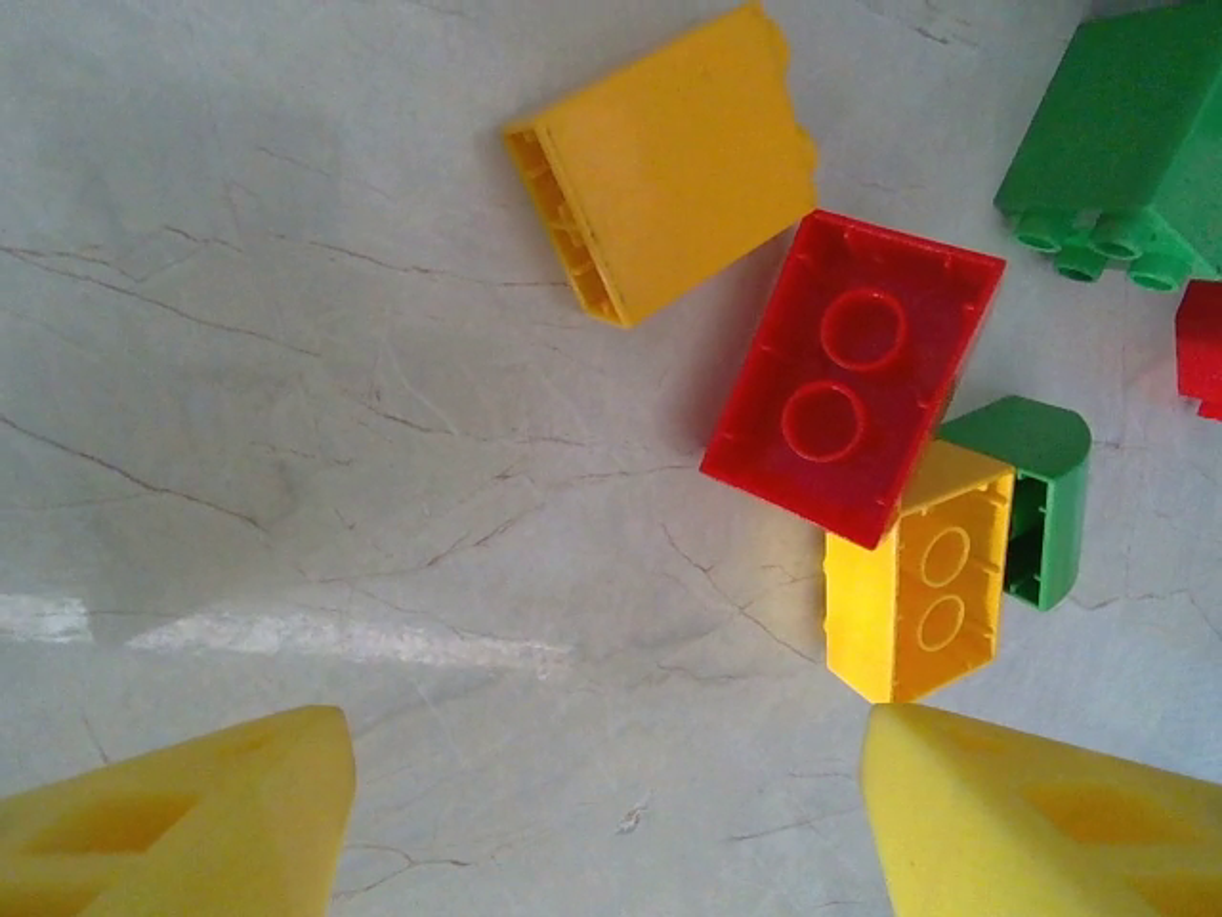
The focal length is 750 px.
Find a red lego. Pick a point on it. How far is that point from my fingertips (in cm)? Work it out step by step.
Where the fingertips would meet: pixel (606, 744), depth: about 9.3 cm
Red lego: pixel (854, 373), depth: about 12.1 cm
Ahead = object depth - fingertip depth = 12.1 - 9.3 = 2.8 cm
Right of the fingertips: about 4.0 cm
Down from the fingertips: about -4.9 cm
Straight-line distance = sqrt(ahead^2 + right^2 + down^2) = sqrt(2.8^2 + 4.0^2 + (-4.9)^2) = 6.9 cm
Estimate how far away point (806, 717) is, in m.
0.180
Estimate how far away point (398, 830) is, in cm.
13.9
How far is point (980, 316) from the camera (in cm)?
11.1
